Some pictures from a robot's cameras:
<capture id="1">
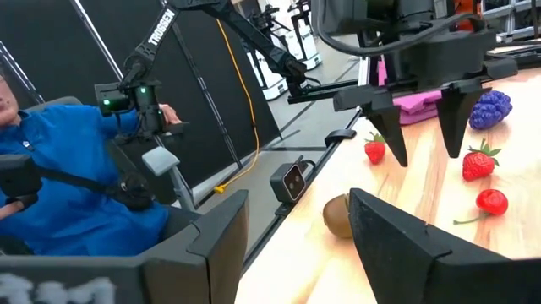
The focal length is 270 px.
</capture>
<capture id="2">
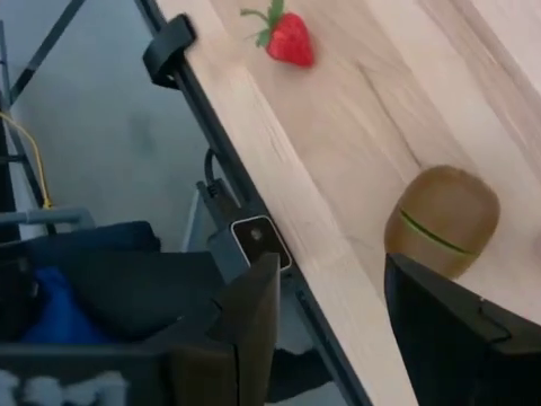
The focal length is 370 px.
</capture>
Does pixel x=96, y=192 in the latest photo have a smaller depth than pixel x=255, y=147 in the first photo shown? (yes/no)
Yes.
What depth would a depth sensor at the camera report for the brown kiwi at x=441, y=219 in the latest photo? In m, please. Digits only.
0.18
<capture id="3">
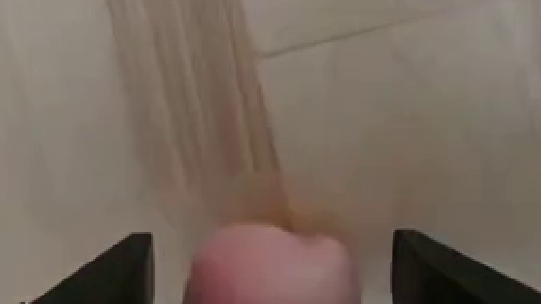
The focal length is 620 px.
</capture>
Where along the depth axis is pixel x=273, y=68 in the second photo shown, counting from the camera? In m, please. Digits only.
0.27
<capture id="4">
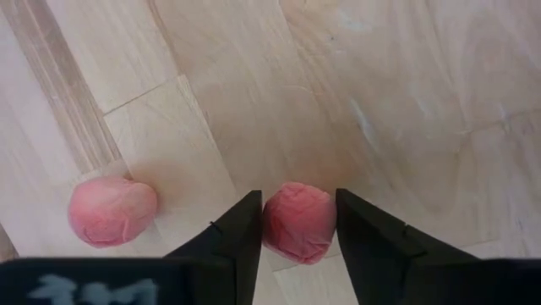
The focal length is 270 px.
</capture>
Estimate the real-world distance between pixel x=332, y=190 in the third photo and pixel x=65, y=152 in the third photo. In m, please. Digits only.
0.05
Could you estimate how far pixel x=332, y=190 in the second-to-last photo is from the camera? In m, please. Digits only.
0.12
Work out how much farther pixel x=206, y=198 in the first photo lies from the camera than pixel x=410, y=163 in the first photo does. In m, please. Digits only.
1.90
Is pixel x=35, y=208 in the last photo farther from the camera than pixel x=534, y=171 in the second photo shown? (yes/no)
No.
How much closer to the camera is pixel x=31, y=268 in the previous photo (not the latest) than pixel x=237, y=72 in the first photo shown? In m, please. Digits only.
2.40
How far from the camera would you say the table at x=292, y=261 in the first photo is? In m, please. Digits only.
0.32
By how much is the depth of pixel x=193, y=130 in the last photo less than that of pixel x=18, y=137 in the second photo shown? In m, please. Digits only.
1.91
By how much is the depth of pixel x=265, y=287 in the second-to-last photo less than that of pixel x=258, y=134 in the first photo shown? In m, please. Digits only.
2.67
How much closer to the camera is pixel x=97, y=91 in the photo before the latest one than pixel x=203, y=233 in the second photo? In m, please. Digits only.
1.25
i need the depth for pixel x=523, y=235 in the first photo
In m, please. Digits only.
0.25
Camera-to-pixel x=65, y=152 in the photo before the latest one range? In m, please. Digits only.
0.12
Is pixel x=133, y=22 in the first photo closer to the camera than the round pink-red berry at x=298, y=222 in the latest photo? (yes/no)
No.
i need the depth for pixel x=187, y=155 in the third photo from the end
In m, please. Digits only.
1.38
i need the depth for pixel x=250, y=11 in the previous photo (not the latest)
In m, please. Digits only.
0.11
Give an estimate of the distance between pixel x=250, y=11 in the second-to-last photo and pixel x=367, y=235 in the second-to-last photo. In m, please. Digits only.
0.05
